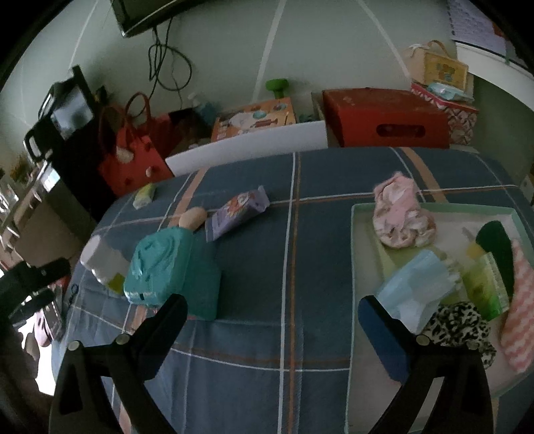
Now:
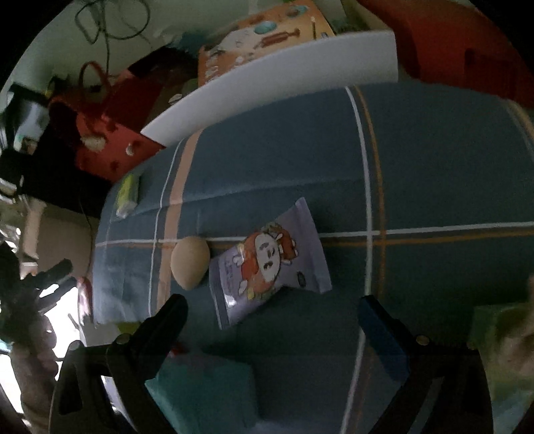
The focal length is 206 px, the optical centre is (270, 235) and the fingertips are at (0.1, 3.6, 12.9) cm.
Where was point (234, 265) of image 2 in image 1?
[223, 211]
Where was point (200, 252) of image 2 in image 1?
[201, 214]
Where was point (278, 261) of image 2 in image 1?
[247, 198]
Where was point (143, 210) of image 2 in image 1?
[157, 203]
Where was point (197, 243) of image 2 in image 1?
[200, 210]
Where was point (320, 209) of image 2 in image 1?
[268, 194]
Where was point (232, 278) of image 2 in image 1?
[221, 216]
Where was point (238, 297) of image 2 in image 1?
[223, 221]
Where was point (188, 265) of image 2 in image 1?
[192, 218]
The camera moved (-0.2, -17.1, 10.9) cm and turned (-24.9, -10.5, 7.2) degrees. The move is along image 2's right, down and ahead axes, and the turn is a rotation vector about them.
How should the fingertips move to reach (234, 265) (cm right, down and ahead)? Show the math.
Same point in image 1: (223, 211)
Lens distortion: small
Without the rotation = (223, 211) rotated by (24.9, 10.5, -7.2) degrees = (249, 116)
Parallax in y = 116 − 265 = -149 px
Pixels from centre = 116 − 235 = -119 px
Depth = (focal length × move down − pixels from centre × move ahead) / parallax = (206 × (-17.1) − (-119) × 10.9) / (-149) = (-3522.6 − (-1297.1)) / (-149) = -2225.5 / (-149) = 14.9 cm
Right of the camera = (x − centre x) × depth / focal length = (234 − 270) × 14.9 / 206 = -2.6 cm
Down from the camera = (y − centre y) × depth / focal length = (265 − 235) × 14.9 / 206 = 2.2 cm
From the fingertips = (right, down, depth) − fingertips = (-2.6, 2.2, 14.9) − (0.1, 3.6, 12.9) = (-2.7, -1.4, 2.0) cm
Would closing now pinch that exact spot? no
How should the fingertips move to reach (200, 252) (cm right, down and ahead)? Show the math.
Same point in image 1: (201, 214)
Lens distortion: small
Without the rotation = (201, 214) rotated by (24.9, 10.5, -7.2) degrees = (226, 124)
Parallax in y = 124 − 252 = -128 px
Pixels from centre = 124 − 235 = -111 px
Depth = (focal length × move down − pixels from centre × move ahead) / parallax = (206 × (-17.1) − (-111) × 10.9) / (-128) = (-3522.6 − (-1209.9)) / (-128) = -2312.7 / (-128) = 18.1 cm
Right of the camera ≈ -6.3 cm
Down from the camera ≈ 1.6 cm
From the fingertips = (right, down, depth) − fingertips = (-6.3, 1.6, 18.1) − (0.1, 3.6, 12.9) = (-6.4, -2.0, 5.2) cm
Would closing now pinch that exact spot? no
